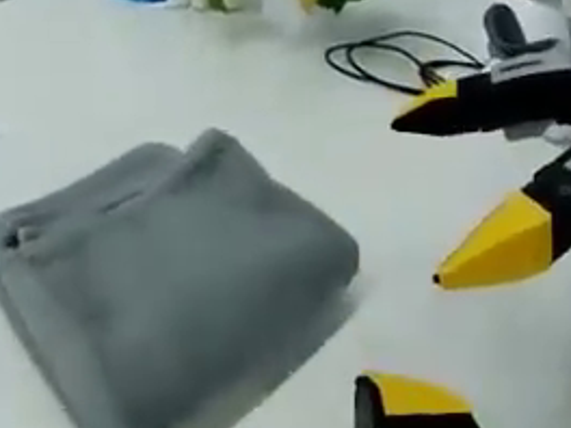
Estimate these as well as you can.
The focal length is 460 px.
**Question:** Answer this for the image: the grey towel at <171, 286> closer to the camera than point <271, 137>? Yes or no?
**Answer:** yes

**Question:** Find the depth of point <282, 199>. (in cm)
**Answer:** 31

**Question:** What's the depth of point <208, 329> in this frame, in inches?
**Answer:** 9

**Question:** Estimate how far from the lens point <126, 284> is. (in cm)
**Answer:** 24

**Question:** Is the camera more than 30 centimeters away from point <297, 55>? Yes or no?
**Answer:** yes

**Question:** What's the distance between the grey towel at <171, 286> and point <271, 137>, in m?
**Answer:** 0.23

